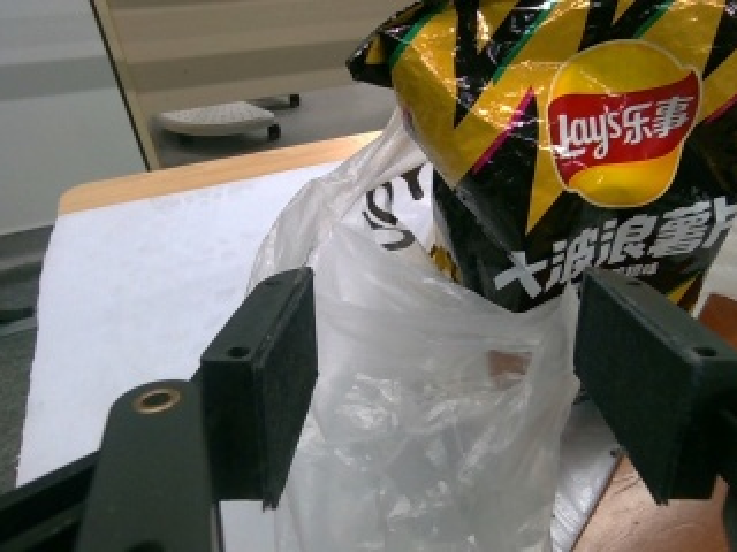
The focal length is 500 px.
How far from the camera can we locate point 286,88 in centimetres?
145.6

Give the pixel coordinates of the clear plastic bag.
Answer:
(415, 458)

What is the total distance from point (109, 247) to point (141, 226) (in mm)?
31

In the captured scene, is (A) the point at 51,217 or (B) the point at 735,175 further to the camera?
(A) the point at 51,217

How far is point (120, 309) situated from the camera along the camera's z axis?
328mm

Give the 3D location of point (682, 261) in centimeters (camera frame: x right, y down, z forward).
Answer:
(12.6, -0.6, 19.2)

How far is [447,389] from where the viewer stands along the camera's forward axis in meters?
0.237

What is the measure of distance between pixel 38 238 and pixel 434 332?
4.844ft

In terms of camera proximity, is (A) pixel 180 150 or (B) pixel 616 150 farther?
(A) pixel 180 150

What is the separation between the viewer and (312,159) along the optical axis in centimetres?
51.3

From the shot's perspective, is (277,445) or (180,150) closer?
(277,445)

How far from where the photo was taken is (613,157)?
6.45 inches

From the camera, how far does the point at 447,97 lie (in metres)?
0.152

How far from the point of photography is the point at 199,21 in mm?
1267

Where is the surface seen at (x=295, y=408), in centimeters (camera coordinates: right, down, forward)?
(-1.2, 2.3, 8.8)

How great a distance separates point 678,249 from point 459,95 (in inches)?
4.26

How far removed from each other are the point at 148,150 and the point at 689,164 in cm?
143.2

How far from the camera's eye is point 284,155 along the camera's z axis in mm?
529
